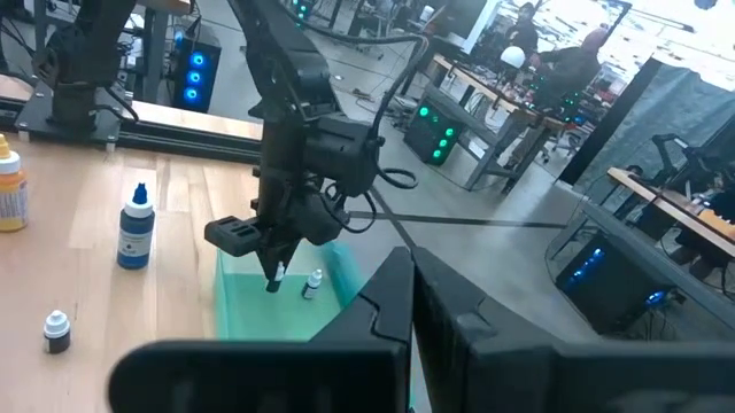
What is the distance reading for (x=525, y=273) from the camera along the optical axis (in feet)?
8.995

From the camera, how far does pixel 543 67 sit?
3554 mm

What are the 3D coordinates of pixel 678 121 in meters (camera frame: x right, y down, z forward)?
(3.290, -0.883, 3.873)

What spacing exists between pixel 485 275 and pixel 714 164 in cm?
200.1

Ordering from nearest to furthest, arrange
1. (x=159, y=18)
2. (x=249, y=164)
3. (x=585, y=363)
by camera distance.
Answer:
(x=585, y=363), (x=249, y=164), (x=159, y=18)

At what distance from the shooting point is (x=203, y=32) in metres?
2.621

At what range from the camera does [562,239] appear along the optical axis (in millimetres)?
3150

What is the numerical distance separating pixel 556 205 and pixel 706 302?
229.6cm

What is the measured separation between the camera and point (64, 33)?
519 millimetres

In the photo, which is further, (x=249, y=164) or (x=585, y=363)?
(x=249, y=164)

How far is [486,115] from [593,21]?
162.5 centimetres

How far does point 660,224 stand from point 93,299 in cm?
318.5

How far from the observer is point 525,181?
15.170 ft

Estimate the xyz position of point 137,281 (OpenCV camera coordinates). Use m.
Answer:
(-0.274, 0.092, 0.443)

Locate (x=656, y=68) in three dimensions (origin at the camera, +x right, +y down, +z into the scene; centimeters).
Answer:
(319.4, -150.2, 404.1)

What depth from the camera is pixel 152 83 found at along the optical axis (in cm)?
200.8

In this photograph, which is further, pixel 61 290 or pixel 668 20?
pixel 668 20

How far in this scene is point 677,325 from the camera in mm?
2837

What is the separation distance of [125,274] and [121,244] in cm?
3.8

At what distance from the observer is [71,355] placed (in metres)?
0.353

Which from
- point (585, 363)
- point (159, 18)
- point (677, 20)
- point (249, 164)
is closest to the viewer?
point (585, 363)

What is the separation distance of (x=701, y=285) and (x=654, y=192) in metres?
0.660

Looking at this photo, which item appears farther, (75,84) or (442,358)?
(75,84)
